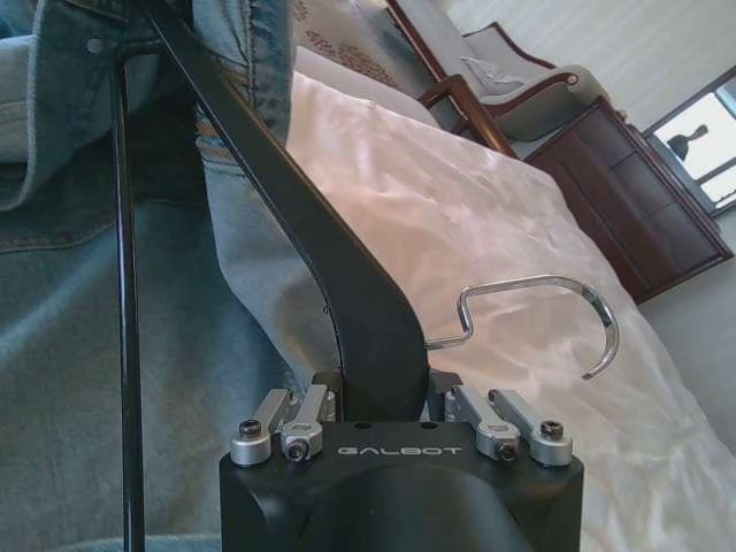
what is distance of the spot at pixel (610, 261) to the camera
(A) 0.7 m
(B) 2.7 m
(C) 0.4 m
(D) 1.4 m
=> (B) 2.7 m
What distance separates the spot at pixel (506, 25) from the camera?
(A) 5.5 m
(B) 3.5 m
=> (B) 3.5 m
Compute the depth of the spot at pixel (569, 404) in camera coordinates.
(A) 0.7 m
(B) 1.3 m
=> (A) 0.7 m
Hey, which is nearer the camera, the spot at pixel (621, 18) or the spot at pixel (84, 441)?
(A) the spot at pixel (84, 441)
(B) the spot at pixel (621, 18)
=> (A) the spot at pixel (84, 441)
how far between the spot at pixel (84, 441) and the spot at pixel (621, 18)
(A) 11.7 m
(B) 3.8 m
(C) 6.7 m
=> (B) 3.8 m
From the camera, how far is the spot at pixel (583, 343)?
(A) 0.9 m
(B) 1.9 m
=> (A) 0.9 m
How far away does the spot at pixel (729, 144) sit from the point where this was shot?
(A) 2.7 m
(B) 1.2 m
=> (A) 2.7 m
